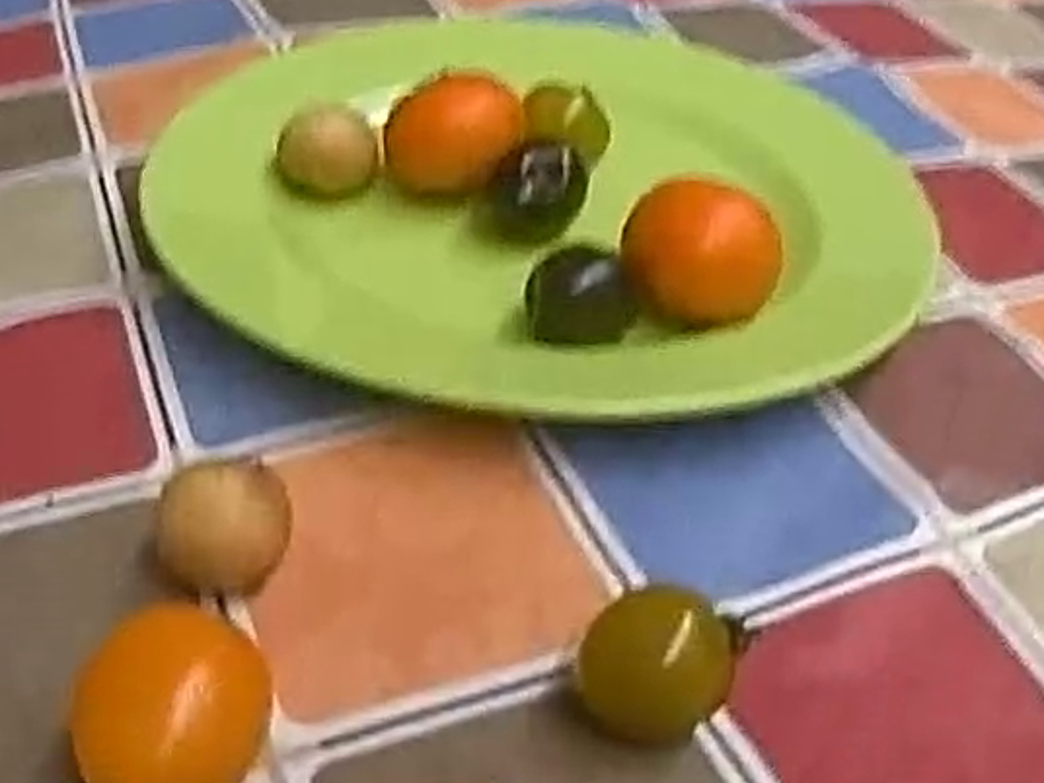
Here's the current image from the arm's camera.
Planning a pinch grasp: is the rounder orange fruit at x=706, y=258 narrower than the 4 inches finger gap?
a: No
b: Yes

b

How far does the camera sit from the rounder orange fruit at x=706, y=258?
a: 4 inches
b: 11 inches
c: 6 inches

b

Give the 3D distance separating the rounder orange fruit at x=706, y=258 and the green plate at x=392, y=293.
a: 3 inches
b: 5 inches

a

